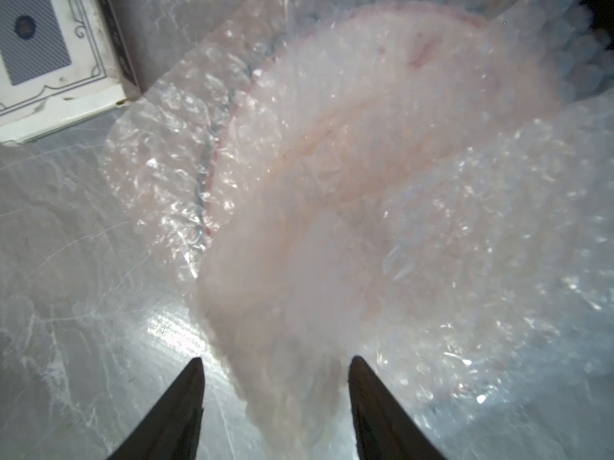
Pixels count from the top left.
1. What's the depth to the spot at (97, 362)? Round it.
14 cm
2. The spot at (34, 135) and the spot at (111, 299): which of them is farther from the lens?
the spot at (111, 299)
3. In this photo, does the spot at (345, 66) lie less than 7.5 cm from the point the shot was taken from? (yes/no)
no
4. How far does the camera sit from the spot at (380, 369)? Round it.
12 cm
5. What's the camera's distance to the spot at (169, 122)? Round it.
13 cm
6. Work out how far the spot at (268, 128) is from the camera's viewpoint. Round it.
13 cm
